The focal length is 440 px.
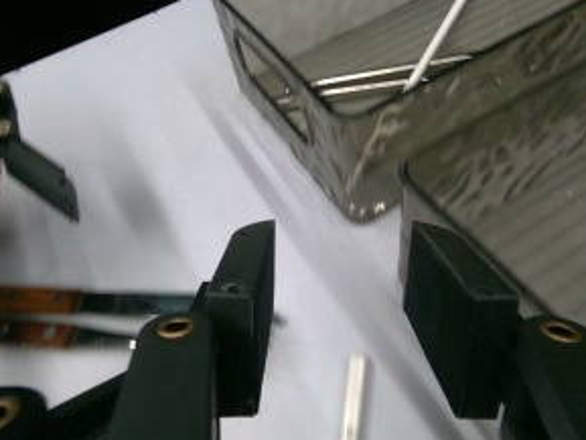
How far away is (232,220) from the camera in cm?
24.7

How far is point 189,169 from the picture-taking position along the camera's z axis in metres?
0.275

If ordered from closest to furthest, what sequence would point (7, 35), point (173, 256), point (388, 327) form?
1. point (388, 327)
2. point (173, 256)
3. point (7, 35)

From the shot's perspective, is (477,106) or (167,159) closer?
(477,106)

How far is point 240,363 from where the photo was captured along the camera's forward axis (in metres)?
0.073

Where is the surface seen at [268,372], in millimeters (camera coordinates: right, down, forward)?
(-11, 67, 194)

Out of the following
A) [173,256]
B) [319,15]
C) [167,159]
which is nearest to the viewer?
[173,256]

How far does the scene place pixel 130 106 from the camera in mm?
322

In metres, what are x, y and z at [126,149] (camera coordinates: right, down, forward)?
(-0.112, -0.048, 0.297)

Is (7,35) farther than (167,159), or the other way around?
(7,35)

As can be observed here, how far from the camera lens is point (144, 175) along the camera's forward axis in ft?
0.917

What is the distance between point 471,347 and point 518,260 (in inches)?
6.03

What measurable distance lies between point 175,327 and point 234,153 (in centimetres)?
21.7

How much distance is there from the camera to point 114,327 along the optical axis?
0.219 metres

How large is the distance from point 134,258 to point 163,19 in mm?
244

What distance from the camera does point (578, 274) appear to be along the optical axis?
196mm

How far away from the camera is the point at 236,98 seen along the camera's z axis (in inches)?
12.11

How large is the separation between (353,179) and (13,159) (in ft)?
0.492

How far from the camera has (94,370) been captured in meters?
0.210

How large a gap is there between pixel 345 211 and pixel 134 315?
0.383ft

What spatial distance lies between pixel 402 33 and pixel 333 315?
0.718 ft

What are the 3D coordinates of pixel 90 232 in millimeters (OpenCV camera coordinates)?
(-119, 7, 260)

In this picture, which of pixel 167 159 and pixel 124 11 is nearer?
pixel 167 159
